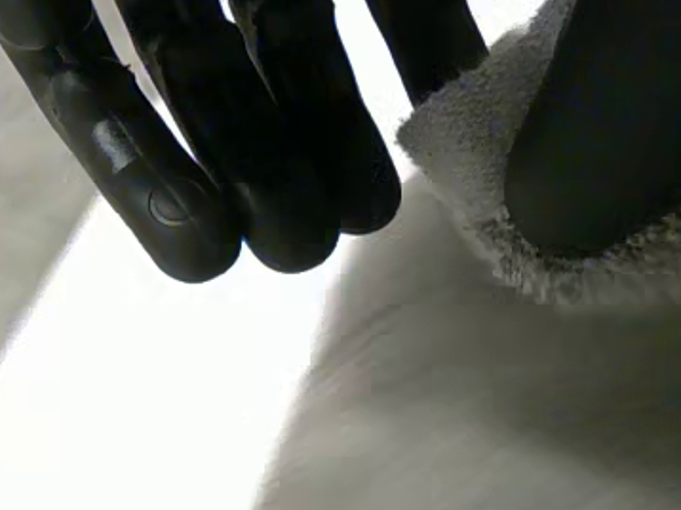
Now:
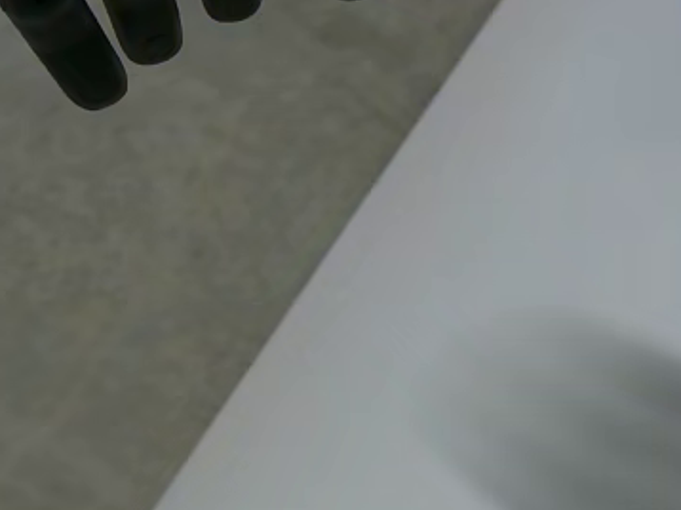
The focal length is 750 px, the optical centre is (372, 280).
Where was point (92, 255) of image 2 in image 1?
out of view
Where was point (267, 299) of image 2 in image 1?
out of view
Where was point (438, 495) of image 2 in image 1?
out of view
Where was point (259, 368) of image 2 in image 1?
out of view
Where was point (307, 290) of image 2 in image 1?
out of view
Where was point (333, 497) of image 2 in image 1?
out of view
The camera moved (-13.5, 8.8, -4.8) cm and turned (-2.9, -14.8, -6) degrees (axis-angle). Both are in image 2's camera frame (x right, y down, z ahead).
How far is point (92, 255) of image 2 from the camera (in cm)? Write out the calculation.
Match in image 1: out of view, so can't triangulate
Depth ≈ 63.6 cm
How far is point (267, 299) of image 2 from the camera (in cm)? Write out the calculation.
Match in image 1: out of view, so can't triangulate
Depth ≈ 69.4 cm
